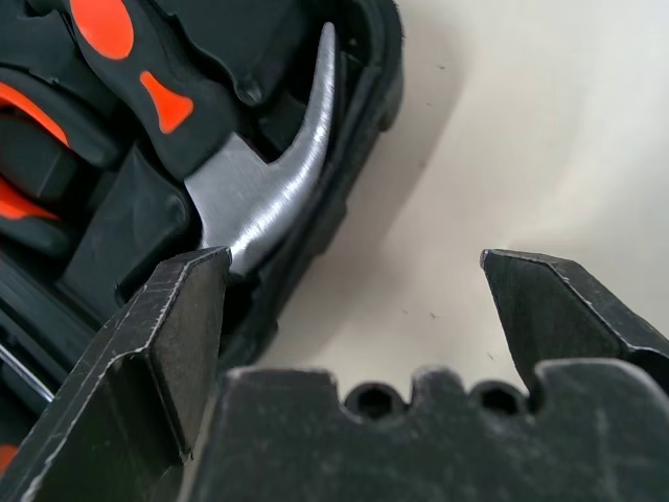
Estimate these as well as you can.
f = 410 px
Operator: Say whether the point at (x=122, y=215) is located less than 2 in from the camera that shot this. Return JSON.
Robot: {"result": false}
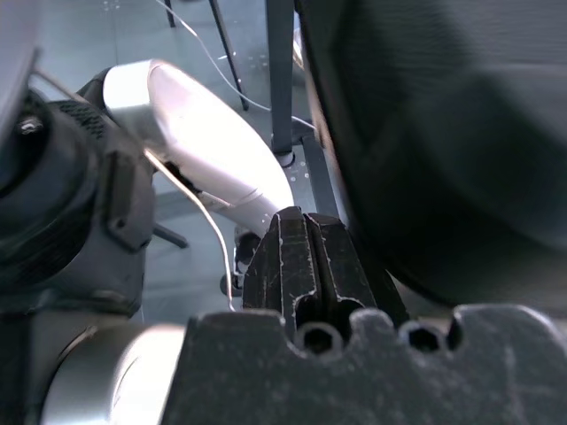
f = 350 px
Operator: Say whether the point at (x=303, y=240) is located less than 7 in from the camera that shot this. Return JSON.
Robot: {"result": true}
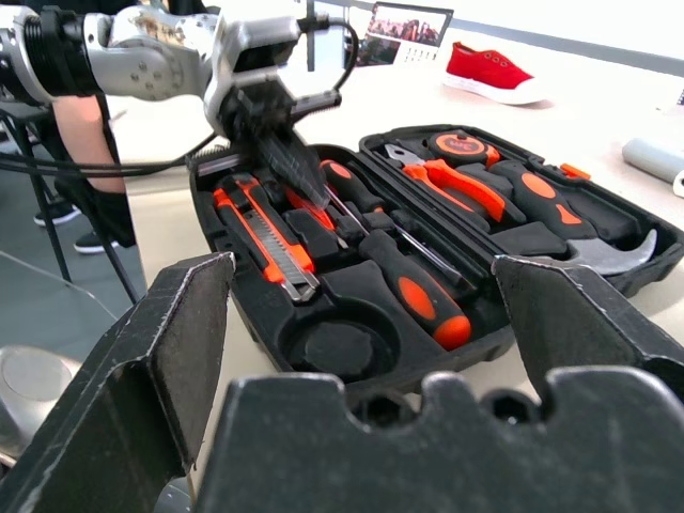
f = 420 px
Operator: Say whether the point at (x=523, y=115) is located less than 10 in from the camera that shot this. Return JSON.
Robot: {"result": false}
